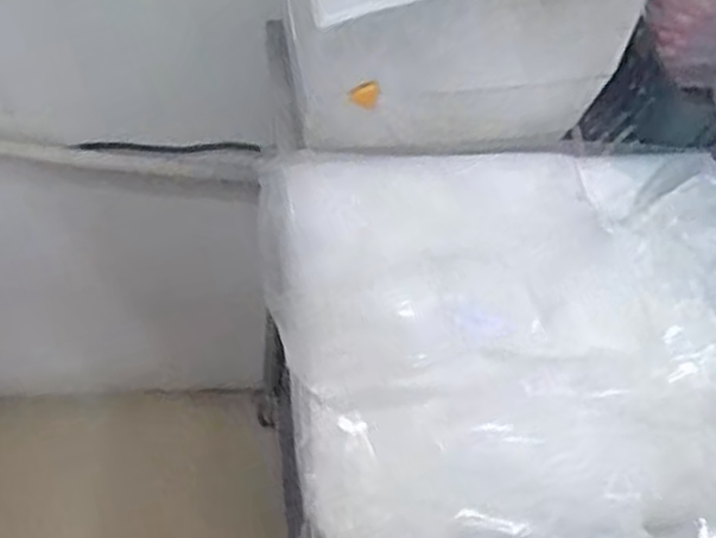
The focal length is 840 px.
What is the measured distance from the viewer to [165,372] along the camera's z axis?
1.323 metres

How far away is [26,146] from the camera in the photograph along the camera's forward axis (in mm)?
857

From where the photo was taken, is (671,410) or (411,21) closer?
(671,410)

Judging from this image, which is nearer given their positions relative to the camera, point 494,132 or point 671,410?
point 671,410

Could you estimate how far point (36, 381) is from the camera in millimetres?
1279

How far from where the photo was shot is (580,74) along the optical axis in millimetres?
591

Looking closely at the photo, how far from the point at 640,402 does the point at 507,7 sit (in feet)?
0.809

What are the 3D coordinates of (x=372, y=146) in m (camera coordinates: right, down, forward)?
(0.008, -0.087, 0.616)

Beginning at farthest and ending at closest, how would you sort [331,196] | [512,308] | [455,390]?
[331,196] → [512,308] → [455,390]

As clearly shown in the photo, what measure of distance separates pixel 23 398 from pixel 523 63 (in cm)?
104.7

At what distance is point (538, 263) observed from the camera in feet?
1.772

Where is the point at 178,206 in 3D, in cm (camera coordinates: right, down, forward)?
(-21.4, -7.3, 97.7)

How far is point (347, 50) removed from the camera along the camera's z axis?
0.537 metres

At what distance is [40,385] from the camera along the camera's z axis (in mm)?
1295

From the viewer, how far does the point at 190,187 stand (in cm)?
94.4

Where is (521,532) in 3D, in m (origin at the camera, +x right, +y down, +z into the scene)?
(0.088, 0.145, 0.466)

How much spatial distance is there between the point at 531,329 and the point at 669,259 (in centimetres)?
9.9

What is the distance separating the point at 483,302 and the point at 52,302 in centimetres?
78.9

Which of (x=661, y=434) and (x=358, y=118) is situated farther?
(x=358, y=118)

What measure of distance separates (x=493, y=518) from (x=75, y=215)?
687mm

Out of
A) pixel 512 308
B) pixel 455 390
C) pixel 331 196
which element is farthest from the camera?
pixel 331 196

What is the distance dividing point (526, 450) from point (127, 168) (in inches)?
23.33

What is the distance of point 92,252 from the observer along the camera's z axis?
1046 mm
